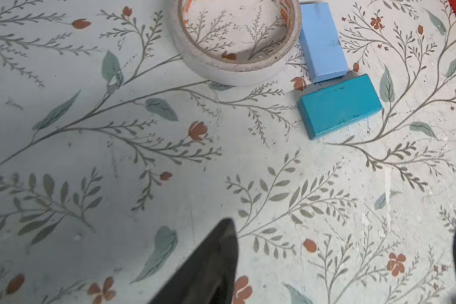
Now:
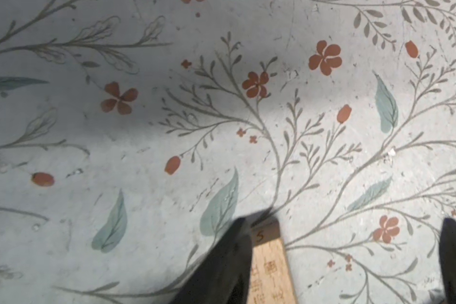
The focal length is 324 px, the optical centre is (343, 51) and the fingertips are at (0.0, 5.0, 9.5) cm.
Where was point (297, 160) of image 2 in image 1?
out of view
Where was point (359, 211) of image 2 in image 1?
out of view
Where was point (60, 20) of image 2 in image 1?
out of view
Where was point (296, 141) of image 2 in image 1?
out of view
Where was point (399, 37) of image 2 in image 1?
[295, 240]
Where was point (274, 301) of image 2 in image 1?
out of view
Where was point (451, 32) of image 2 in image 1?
[338, 214]
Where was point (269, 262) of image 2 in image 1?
out of view
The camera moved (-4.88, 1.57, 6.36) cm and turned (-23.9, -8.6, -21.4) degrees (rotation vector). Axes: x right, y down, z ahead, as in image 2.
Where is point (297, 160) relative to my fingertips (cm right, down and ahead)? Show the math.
Match in image 1: out of view, so can't triangulate
Depth by eye ≈ 16.1 cm
Right of the camera ≈ -2.3 cm
Down from the camera ≈ 5.1 cm
From the fingertips = (right, down, depth) − fingertips = (-2.3, 5.1, 16.1) − (0.0, 5.0, 9.5) = (-2.3, 0.1, 6.6) cm
Would the fingertips close on that exact spot? no
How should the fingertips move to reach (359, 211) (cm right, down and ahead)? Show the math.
Match in image 1: out of view, so can't triangulate
Depth by eye ≈ 17.2 cm
Right of the camera ≈ 0.9 cm
Down from the camera ≈ 7.9 cm
From the fingertips = (right, down, depth) − fingertips = (0.9, 7.9, 17.2) − (0.0, 5.0, 9.5) = (0.9, 2.9, 7.7) cm
Would the fingertips close on that exact spot? no
